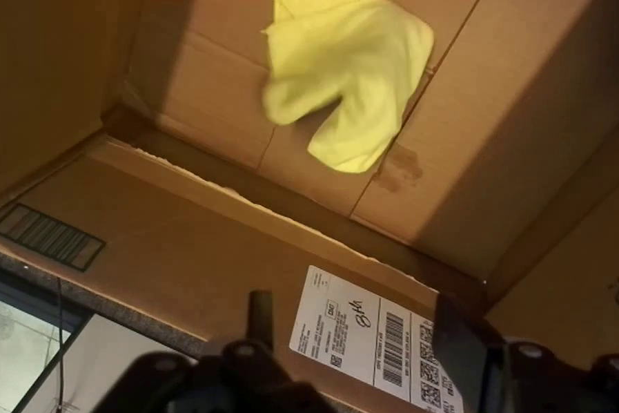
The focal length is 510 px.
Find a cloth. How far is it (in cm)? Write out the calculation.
Pixel: (364, 63)
Edge pixels: (268, 46), (407, 103)
Apparent size = √((407 - 268)² + (103 - 46)²) = 150 px
True size ≈ 14.4 cm
Depth = focal length × true size / apparent size = 510 × 14.4 / 150 = 49.0 cm
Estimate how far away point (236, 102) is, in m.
0.538
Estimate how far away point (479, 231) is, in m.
0.562
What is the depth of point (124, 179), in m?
0.474
